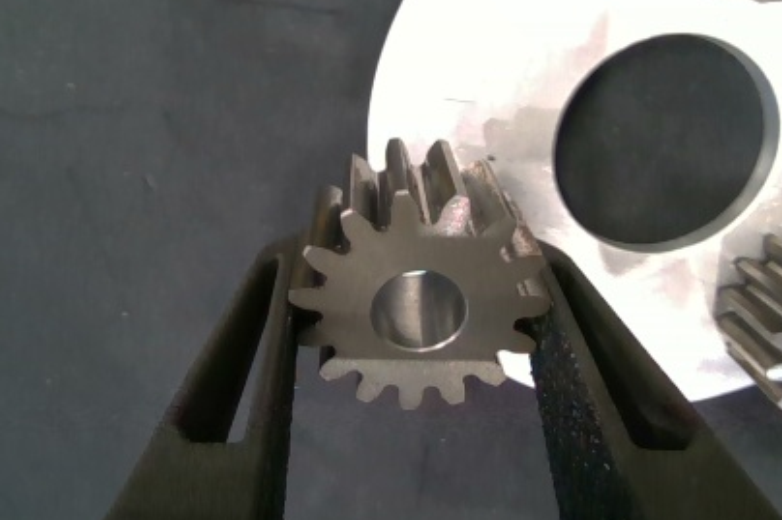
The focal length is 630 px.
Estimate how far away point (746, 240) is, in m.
0.152
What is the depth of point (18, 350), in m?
0.188
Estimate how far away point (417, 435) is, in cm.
18.7
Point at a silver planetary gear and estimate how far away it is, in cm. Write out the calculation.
Pixel: (426, 288)
Endpoints: (368, 398), (488, 164)
Apparent size = sqrt((488 - 368)^2 + (398 - 164)^2) = 263 px
Physical size: about 4.8 cm
Distance from the camera = focal length * physical size / apparent size = 630 * 4.8 / 263 = 11.5 cm
